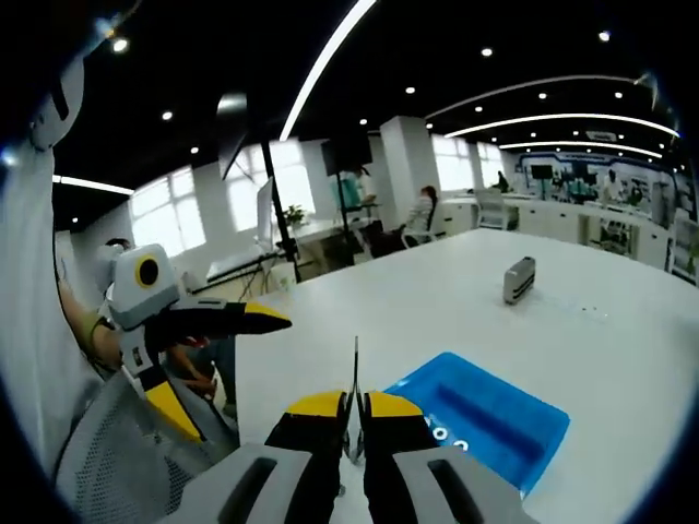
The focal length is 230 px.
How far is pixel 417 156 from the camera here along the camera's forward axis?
11.662 feet

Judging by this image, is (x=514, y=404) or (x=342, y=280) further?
(x=342, y=280)

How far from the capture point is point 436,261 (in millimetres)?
691

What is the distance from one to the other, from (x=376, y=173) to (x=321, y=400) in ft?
16.16

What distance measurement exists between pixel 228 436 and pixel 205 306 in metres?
0.17

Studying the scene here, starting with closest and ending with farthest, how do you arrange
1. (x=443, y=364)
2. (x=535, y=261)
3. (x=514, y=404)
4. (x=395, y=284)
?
(x=514, y=404)
(x=443, y=364)
(x=535, y=261)
(x=395, y=284)

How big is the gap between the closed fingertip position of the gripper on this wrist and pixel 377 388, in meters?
0.17

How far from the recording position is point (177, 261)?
3.49 metres

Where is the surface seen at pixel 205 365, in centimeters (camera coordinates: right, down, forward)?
(-62.6, 36.3, 79.5)

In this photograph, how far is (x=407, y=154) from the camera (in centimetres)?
347.2

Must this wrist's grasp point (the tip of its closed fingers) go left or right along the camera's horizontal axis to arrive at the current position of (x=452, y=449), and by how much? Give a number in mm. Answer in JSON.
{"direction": "right", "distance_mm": 27}

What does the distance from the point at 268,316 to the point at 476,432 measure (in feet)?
0.79

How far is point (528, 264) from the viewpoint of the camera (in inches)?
14.65

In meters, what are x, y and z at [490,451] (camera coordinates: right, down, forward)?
(0.133, 0.164, 0.145)

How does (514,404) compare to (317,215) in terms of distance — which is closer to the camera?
(514,404)

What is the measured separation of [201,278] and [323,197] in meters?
2.91

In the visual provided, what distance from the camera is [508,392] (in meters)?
0.16

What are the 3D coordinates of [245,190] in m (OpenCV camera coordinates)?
(-1.994, -1.668, 3.732)

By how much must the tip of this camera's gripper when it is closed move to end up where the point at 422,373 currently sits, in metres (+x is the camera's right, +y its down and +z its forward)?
(0.070, 0.038, 0.097)

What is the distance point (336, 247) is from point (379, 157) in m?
2.82

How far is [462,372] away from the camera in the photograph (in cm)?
21.4

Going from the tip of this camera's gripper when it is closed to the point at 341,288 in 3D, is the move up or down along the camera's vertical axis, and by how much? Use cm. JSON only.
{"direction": "up", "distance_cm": 3.8}

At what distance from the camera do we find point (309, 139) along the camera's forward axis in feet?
12.88

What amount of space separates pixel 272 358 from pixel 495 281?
1.692 feet

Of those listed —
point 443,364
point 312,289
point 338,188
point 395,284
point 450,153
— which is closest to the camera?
point 443,364

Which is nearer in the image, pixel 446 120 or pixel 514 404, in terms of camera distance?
pixel 514 404

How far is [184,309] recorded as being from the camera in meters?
0.18
